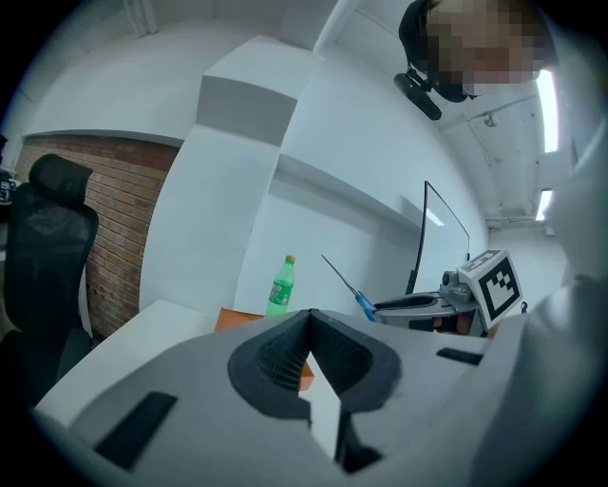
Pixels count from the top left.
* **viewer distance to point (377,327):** 7 cm
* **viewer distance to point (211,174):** 45 cm
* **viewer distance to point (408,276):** 108 cm
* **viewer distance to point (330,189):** 80 cm
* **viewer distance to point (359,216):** 89 cm
